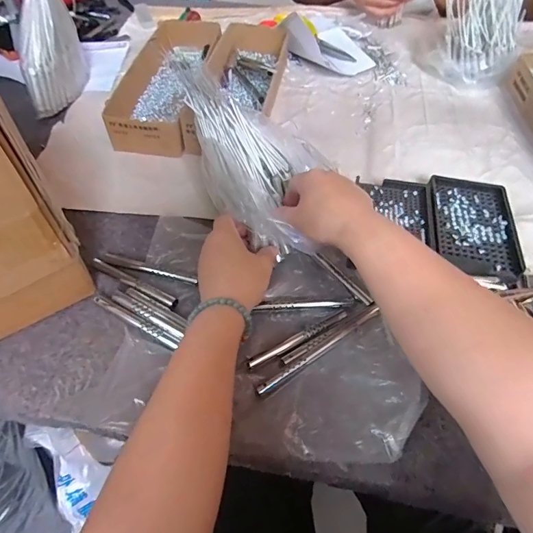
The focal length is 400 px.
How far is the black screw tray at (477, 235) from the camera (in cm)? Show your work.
Opposite edges: (477, 182), (477, 275)
Physical size ≈ 10.6 cm
Size in the image = 275 − 182 = 93 px
Distance from the camera = focal length × physical size / size in the image = 400 × 10.6 / 93 = 45.6 cm
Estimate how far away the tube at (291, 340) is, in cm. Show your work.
Opposite edges: (247, 367), (346, 313)
Physical size ≈ 10.9 cm
Size in the image = √((346 − 247)² + (367 − 313)²) = 113 px
Distance from the camera = focal length × physical size / size in the image = 400 × 10.9 / 113 = 38.6 cm
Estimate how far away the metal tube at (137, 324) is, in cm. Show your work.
Opposite edges: (95, 296), (177, 347)
Physical size ≈ 9.4 cm
Size in the image = √((177 − 95)² + (347 − 296)²) = 97 px
Distance from the camera = focal length × physical size / size in the image = 400 × 9.4 / 97 = 38.8 cm
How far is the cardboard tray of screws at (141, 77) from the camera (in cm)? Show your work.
Opposite edges: (171, 20), (146, 154)
Physical size ≈ 21.0 cm
Size in the image = √((171 − 146)² + (154 − 20)²) = 136 px
Distance from the camera = focal length × physical size / size in the image = 400 × 21.0 / 136 = 61.8 cm
